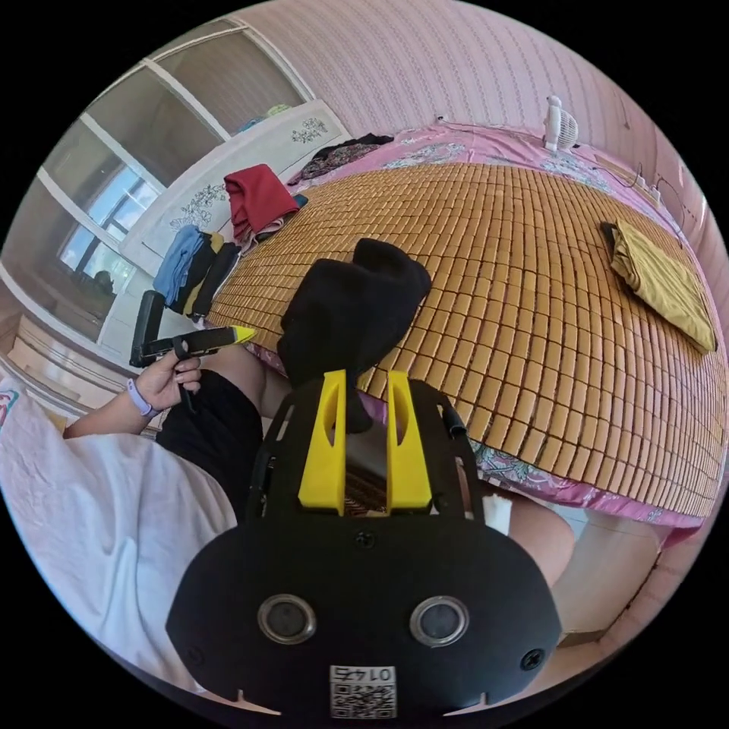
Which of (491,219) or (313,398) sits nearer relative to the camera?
(313,398)

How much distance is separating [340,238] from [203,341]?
13.95 inches

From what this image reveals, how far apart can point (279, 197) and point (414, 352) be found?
0.73m

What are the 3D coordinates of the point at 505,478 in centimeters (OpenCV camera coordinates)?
(16.2, 12.3, 19.4)

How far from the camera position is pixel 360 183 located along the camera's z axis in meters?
0.54

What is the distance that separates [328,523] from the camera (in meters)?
0.05

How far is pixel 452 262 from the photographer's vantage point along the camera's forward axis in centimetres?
28.5

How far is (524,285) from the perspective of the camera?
0.23m

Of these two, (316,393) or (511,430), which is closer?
(316,393)

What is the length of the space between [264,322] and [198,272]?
394 millimetres

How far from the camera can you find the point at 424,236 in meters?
0.33

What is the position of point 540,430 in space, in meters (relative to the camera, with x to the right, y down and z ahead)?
(0.182, 0.061, 0.170)

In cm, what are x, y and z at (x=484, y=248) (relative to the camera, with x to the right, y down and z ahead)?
(19.2, -19.4, 27.3)

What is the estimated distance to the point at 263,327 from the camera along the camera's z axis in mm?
402

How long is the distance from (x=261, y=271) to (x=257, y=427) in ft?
1.36

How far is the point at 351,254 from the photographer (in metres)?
0.38

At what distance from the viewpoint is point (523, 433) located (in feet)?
0.58

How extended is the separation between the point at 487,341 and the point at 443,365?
0.202 ft

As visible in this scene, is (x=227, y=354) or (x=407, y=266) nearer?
(x=407, y=266)

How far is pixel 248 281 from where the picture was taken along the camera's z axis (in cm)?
52.5

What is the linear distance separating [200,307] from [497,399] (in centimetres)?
82.3

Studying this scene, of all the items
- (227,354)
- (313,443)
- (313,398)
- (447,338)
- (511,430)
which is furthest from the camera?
(227,354)

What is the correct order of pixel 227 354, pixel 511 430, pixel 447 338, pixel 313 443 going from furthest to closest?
pixel 227 354
pixel 447 338
pixel 511 430
pixel 313 443
